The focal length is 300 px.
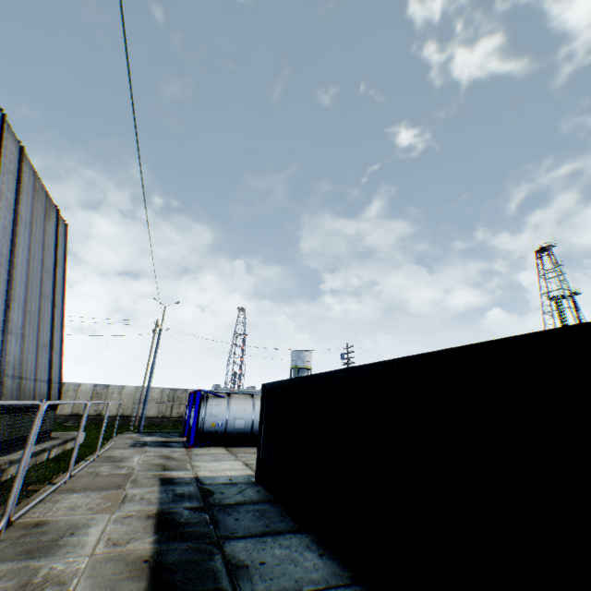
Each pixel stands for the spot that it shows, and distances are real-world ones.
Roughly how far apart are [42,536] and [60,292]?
13167 mm

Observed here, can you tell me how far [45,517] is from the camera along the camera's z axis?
19.4ft

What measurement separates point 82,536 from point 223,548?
2543 mm

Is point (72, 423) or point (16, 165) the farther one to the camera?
point (72, 423)

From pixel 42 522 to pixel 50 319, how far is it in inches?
415

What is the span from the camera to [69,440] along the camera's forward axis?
1374cm

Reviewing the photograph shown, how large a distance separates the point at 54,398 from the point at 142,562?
496 inches

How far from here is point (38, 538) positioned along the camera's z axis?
16.5ft

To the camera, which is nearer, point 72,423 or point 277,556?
point 277,556

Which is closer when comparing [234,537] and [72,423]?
[234,537]

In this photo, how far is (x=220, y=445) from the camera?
17.1 metres

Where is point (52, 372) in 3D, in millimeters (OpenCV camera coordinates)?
(-10775, 3415, 13086)

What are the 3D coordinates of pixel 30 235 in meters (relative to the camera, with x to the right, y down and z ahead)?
(-10.63, -2.39, 11.84)

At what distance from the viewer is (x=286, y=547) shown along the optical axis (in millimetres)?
5098

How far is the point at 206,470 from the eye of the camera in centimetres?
1065

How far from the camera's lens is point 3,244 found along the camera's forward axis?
9.78 metres

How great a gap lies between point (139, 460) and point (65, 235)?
1257 cm

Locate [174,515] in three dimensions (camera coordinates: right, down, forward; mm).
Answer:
(-2586, 4690, 6293)

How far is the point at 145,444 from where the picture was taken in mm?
16281

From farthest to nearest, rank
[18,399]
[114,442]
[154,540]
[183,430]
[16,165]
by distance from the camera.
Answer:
[183,430] → [114,442] → [16,165] → [18,399] → [154,540]

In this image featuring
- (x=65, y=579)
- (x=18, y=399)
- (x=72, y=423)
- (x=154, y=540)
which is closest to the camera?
(x=65, y=579)

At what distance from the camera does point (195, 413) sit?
639 inches

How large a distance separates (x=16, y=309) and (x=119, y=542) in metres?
9.46
